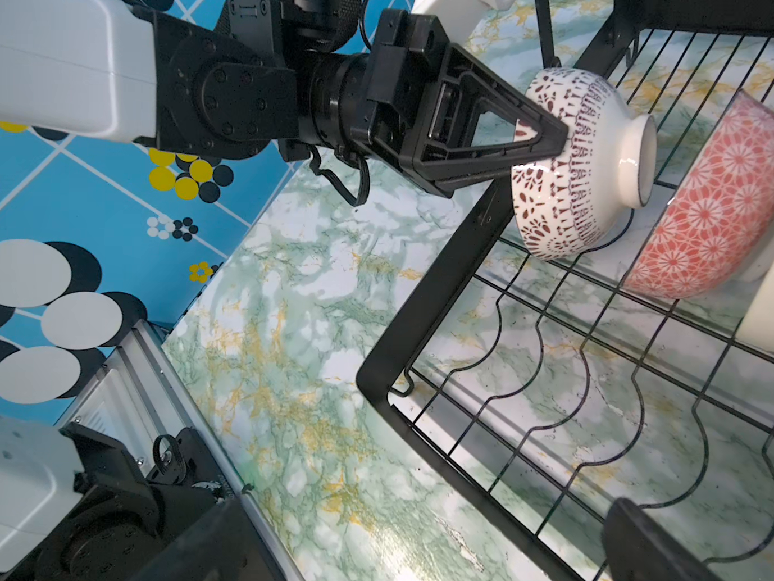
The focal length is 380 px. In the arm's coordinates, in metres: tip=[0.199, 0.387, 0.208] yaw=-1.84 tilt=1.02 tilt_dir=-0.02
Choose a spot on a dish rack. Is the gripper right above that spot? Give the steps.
Dish rack: at (567, 391)
Going straight down, the gripper lands at: (508, 527)
Error right in the picture ≈ 0.043 m
Error up in the picture ≈ 0.081 m
Picture right, in the arm's axes = (cos(yaw), sin(yaw)) = (cos(-1.84), sin(-1.84)) = (-0.266, -0.964)
Picture up, in the arm's axes = (-sin(yaw), cos(yaw)) = (0.964, -0.266)
Move = error right * picture right + error up * picture up = 0.043 * (-0.266, -0.964) + 0.081 * (0.964, -0.266) = (0.067, -0.063) m
Target = tip + move = (0.199, 0.387) + (0.067, -0.063) = (0.266, 0.324) m
Distance to move = sqrt(0.067^2 + (-0.063)^2) = 0.092 m
Lined up (within 0.02 m)? 0.092 >= 0.02, so no
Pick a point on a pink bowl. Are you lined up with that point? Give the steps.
Pink bowl: at (738, 183)
Going straight down, the gripper lands at: (508, 527)
Error right in the picture ≈ 0.134 m
Error up in the picture ≈ 0.134 m
Picture right, in the arm's axes = (cos(yaw), sin(yaw)) = (cos(-1.84), sin(-1.84)) = (-0.266, -0.964)
Picture up, in the arm's axes = (-sin(yaw), cos(yaw)) = (0.964, -0.266)
Move = error right * picture right + error up * picture up = 0.134 * (-0.266, -0.964) + 0.134 * (0.964, -0.266) = (0.094, -0.165) m
Target = tip + move = (0.199, 0.387) + (0.094, -0.165) = (0.293, 0.222) m
Distance to move = sqrt(0.094^2 + (-0.165)^2) = 0.190 m
Lined up (within 0.02 m)? 0.190 >= 0.02, so no
